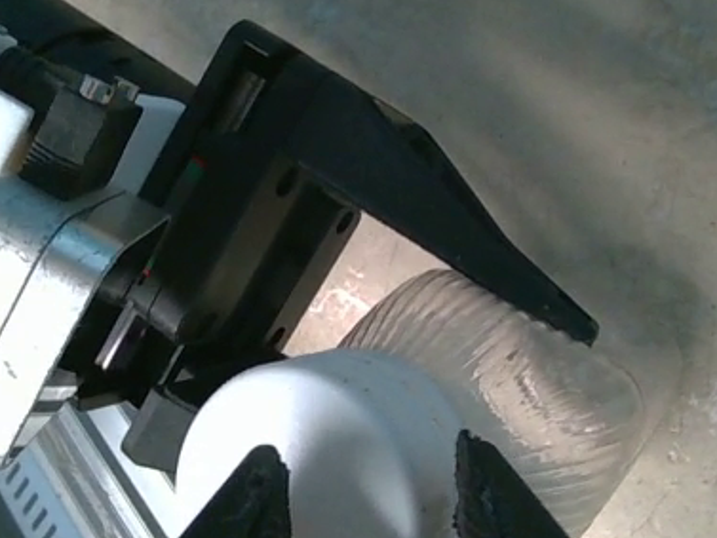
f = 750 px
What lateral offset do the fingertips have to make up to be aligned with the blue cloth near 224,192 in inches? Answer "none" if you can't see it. none
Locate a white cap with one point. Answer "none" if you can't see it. 331,527
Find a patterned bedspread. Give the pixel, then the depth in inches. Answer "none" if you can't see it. none
